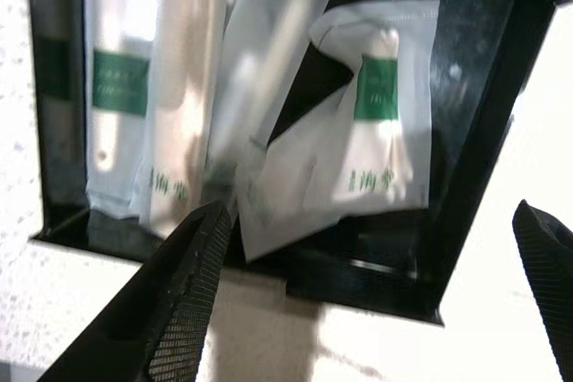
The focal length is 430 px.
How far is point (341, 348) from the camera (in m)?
0.278
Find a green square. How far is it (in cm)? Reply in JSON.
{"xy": [120, 70], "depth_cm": 19.4}
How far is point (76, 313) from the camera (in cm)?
26.6
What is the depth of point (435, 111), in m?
0.212
